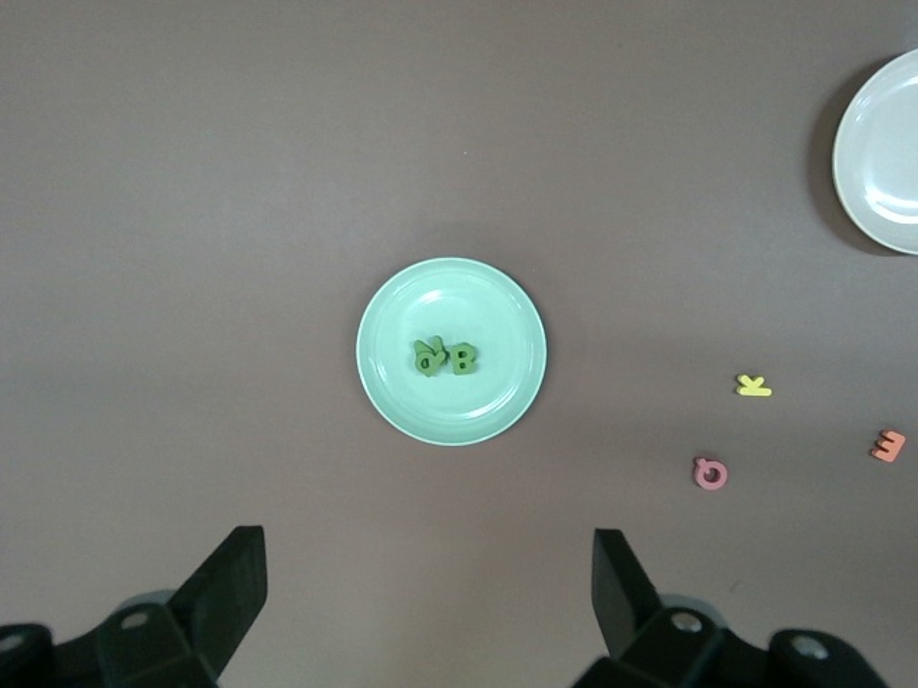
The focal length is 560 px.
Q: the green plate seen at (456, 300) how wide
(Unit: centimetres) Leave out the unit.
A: 20.0
